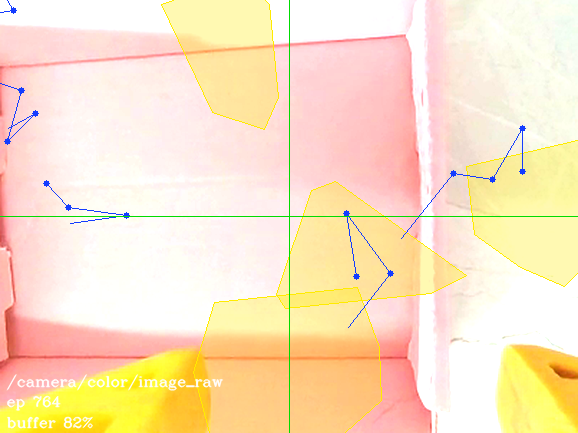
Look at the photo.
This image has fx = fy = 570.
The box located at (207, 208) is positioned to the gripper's left.
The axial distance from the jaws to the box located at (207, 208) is 3.5 inches.
